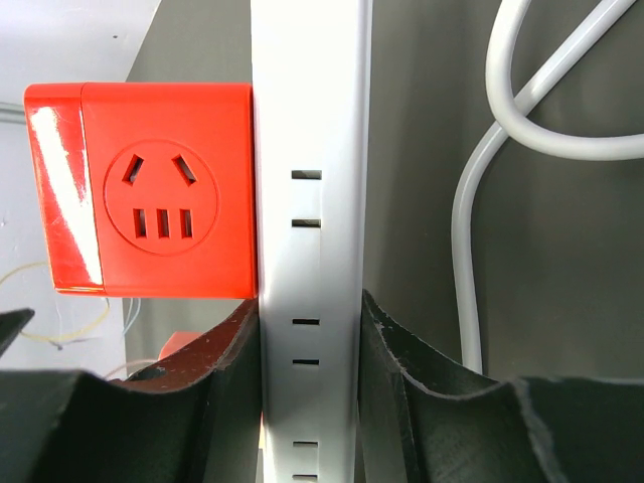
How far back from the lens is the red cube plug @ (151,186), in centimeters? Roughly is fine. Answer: 10 centimeters.
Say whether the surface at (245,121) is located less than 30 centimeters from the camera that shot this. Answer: Yes.
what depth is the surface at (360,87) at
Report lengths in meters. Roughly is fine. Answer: 0.10 meters.
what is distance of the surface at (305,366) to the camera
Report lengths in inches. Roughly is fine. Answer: 5 inches.
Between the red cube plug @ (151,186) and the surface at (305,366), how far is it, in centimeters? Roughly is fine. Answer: 7 centimeters.
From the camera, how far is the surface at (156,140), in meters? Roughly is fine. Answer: 0.10 meters.
